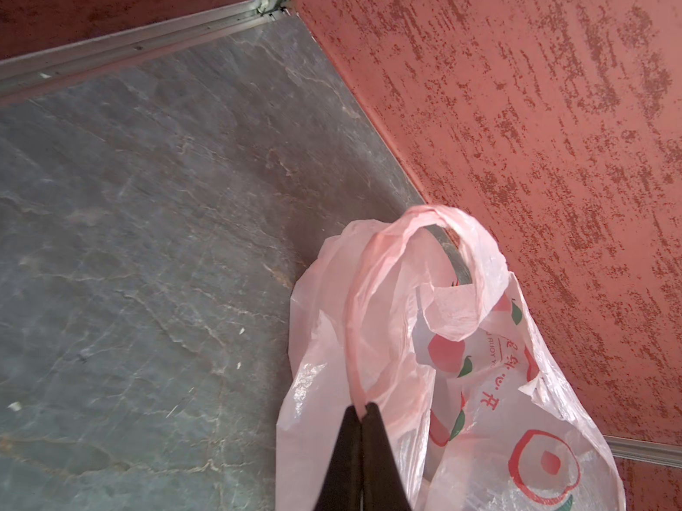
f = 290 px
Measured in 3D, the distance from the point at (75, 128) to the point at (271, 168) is 167 mm.
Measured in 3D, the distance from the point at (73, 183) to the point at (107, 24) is 190 mm.
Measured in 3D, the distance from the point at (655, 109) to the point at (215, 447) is 570 mm.
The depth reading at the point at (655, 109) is 316 mm.
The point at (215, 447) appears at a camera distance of 257 mm.
